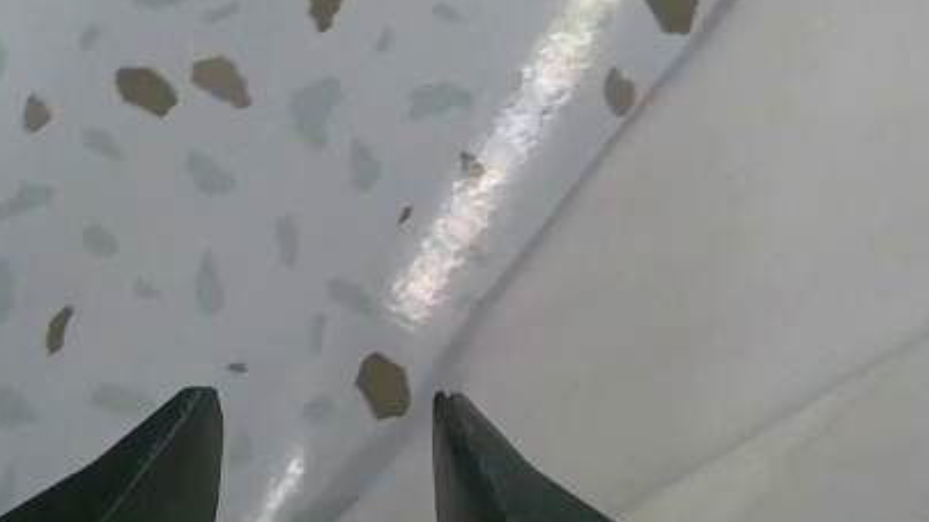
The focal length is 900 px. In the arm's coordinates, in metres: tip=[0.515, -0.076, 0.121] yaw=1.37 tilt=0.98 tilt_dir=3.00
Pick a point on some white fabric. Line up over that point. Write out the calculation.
White fabric: pixel (796, 339)
Spot straight below the gripper: (375, 396)
Error right in the picture ~ 0.118 m
Error up in the picture ~ 0.015 m
Picture right, in the arm's axes = (cos(yaw), sin(yaw)) = (cos(1.37), sin(1.37)) = (0.199, 0.980)
Picture up, in the arm's axes = (-sin(yaw), cos(yaw)) = (-0.980, 0.199)
Move = error right * picture right + error up * picture up = 0.118 * (0.199, 0.980) + 0.015 * (-0.980, 0.199) = (0.009, 0.119) m
New position = tip + move = (0.515, -0.076) + (0.009, 0.119) = (0.524, 0.043) m
Length of the move = sqrt(0.009**2 + 0.119**2) = 0.119 m
Lined up before moving (within 0.02 m)? 0.119 >= 0.02, so no
